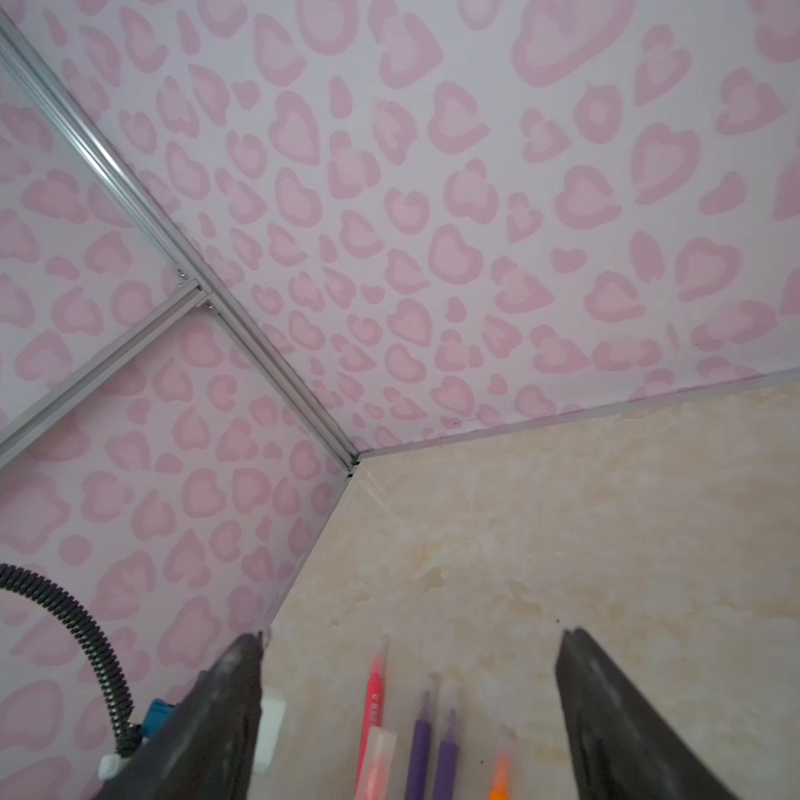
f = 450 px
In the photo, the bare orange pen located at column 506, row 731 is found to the right of the gripper.
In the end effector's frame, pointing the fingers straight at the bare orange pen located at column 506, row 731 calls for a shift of 8.5 cm to the right and 30.8 cm down.
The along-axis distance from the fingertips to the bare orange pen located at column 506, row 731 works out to 15.4 cm.
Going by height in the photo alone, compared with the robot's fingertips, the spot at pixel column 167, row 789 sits lower.
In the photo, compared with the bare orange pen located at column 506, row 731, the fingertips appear higher.
